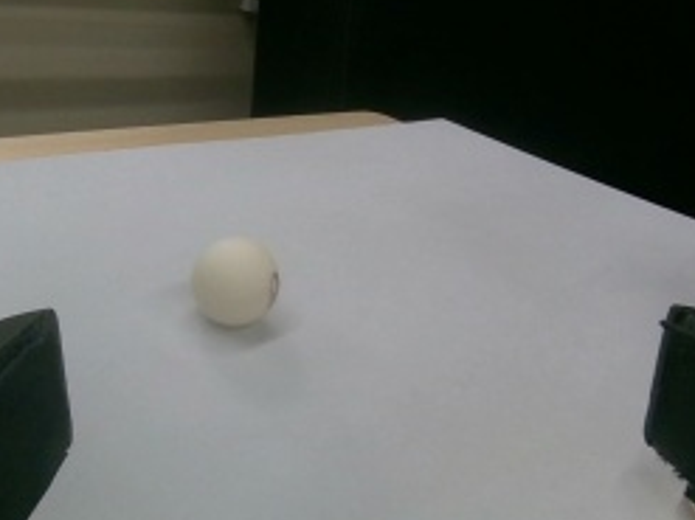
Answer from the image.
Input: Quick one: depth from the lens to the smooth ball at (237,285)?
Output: That's 26.0 cm.
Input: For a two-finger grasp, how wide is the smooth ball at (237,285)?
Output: 3.8 cm or so.
